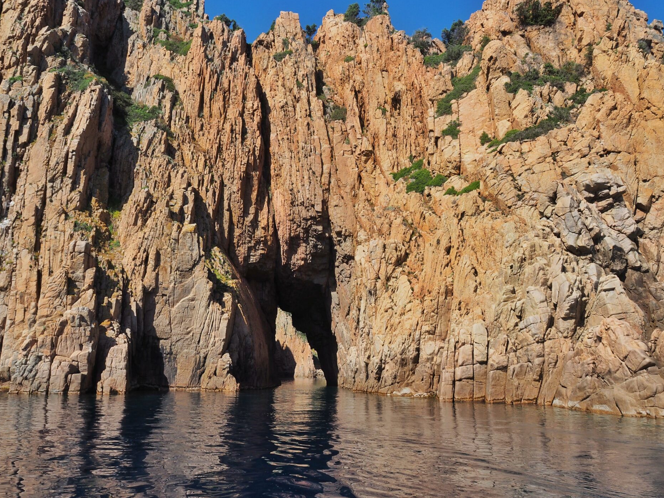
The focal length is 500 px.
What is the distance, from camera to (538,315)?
34455 mm

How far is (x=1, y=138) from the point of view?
39285mm

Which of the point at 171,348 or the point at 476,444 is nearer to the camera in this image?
the point at 476,444

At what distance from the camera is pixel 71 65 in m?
45.6

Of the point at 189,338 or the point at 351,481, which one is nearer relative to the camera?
the point at 351,481

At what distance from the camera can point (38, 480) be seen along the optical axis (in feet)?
35.1

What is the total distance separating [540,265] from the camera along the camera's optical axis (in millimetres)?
35631

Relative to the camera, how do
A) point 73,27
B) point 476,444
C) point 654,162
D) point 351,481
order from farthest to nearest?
point 73,27
point 654,162
point 476,444
point 351,481

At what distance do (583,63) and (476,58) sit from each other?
10.8m

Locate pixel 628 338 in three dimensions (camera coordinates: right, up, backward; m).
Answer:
(17.30, -5.20, -29.19)

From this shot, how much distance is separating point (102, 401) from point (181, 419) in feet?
33.1

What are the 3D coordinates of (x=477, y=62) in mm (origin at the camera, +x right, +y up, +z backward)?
(15573, 19969, -53684)

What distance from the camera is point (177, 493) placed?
10.2m

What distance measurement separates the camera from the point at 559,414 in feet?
88.9

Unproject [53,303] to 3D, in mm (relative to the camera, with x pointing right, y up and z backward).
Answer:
(-19913, -3858, -35641)

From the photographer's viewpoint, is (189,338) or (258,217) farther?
(258,217)

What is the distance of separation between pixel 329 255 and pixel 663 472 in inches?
1656

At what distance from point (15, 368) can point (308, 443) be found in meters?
26.1

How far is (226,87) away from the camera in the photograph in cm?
5450

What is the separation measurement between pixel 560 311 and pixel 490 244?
8219 mm

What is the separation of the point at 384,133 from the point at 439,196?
486 inches

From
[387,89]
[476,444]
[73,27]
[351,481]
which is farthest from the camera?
[387,89]

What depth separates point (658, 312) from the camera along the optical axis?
33823 millimetres
